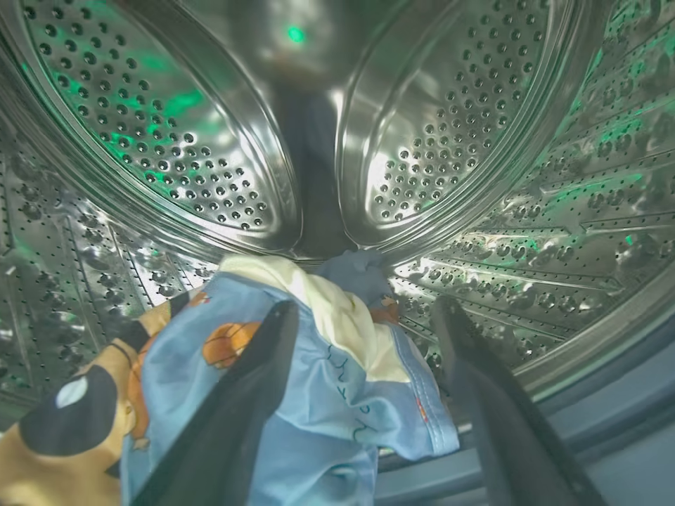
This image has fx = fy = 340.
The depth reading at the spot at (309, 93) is 0.332 m.
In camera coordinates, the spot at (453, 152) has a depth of 0.354 m.
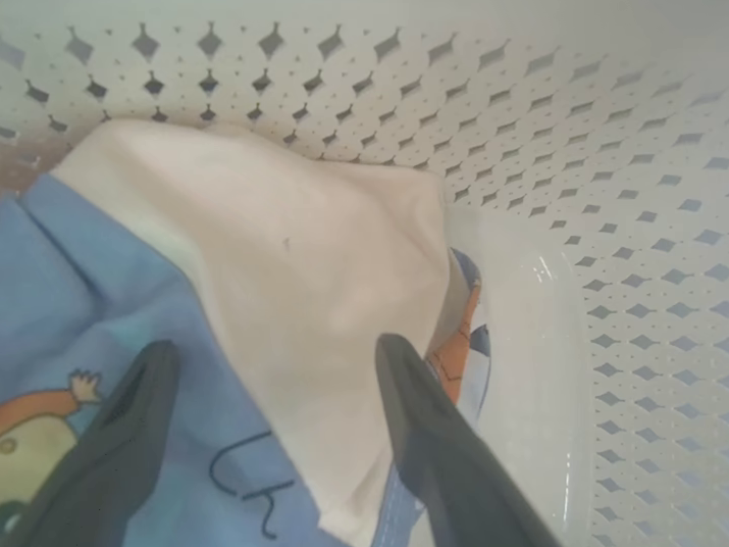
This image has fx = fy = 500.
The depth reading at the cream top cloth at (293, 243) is 0.139 m.
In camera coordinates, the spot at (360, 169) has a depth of 0.174 m.
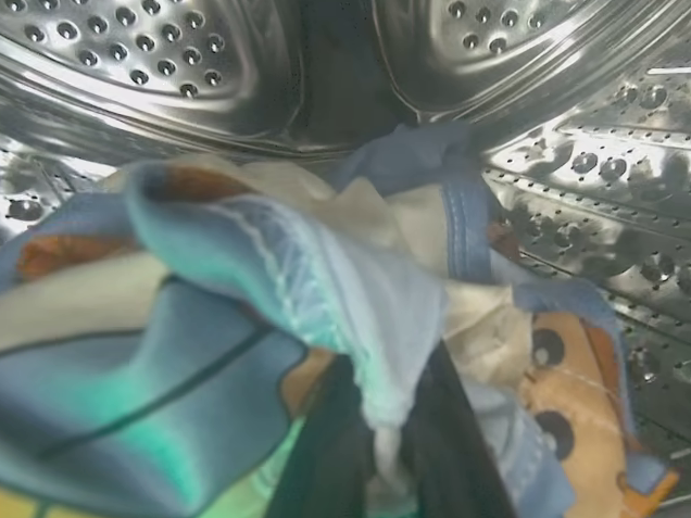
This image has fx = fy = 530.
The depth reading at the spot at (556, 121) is 0.294 m.
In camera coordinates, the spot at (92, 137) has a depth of 0.289 m.
